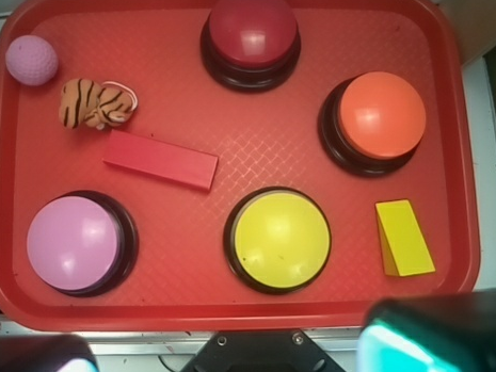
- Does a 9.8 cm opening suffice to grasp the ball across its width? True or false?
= true
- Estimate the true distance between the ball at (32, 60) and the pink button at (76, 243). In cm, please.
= 15.0
